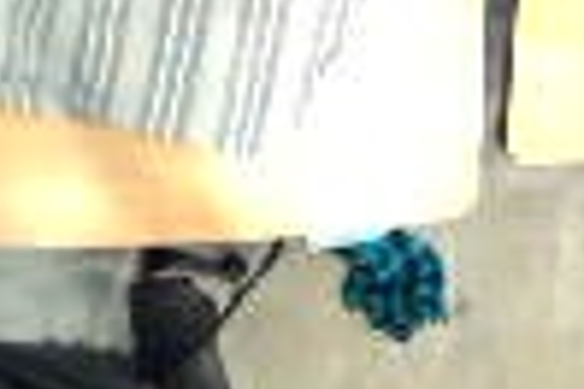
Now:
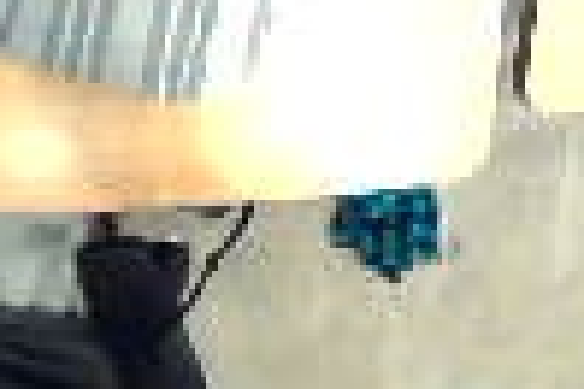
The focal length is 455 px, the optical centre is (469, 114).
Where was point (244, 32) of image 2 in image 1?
[292, 108]
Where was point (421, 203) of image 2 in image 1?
[426, 264]
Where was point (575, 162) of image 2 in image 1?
[572, 219]
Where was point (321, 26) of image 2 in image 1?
[348, 101]
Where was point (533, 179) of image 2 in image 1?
[534, 239]
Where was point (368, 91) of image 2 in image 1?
[384, 149]
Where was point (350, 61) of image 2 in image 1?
[370, 127]
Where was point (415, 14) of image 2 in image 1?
[416, 90]
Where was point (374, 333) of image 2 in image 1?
out of view
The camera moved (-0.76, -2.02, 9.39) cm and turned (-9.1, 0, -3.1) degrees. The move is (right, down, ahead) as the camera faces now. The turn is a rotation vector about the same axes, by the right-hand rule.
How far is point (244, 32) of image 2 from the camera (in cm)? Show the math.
Match in image 1: (292, 108)
Lens distortion: too large to triangulate
Depth by eye: about 23.9 cm
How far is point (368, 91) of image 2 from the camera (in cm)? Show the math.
Match in image 1: (384, 149)
Lens distortion: small
Corrected for the turn = (384, 149) rotated by (9.1, 0, 3.1) degrees = (384, 72)
Parallax in y = 72 - 91 = -19 px
Pixels from centre = 72 - 114 = -42 px
Depth = (focal length * move down - pixels from centre * move ahead) / parallax = (455 * (-2.02) - (-42) * 9.39) / (-19) = (-919.1 - (-394.38)) / (-19) = -524.72 / (-19) = 27.6 cm
